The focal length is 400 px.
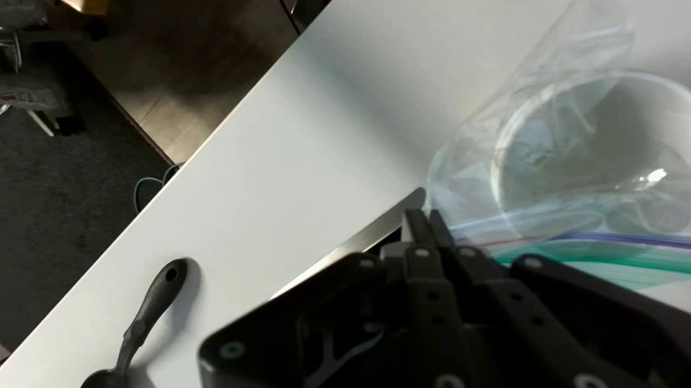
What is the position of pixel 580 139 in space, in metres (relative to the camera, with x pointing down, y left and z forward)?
(-0.038, -0.156, 0.267)

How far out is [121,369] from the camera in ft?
1.56

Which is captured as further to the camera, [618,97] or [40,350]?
[40,350]

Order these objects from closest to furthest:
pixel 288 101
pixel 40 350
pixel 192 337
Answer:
pixel 288 101
pixel 192 337
pixel 40 350

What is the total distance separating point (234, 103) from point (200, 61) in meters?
0.16

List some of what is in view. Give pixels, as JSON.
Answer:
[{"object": "clear zip bag", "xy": [546, 215]}]

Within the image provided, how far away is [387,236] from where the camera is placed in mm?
345

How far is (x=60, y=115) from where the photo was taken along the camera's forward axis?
4.172 ft

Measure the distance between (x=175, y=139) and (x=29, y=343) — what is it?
2.782ft

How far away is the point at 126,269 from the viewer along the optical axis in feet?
1.46

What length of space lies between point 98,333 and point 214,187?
0.29 meters

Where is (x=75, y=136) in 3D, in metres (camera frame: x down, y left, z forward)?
(-0.200, 0.916, 1.329)

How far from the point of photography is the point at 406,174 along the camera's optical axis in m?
0.32

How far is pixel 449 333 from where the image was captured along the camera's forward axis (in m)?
0.08

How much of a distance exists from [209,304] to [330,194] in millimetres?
200

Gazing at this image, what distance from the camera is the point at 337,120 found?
12.67 inches

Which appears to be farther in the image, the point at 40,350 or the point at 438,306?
the point at 40,350

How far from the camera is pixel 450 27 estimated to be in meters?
0.28
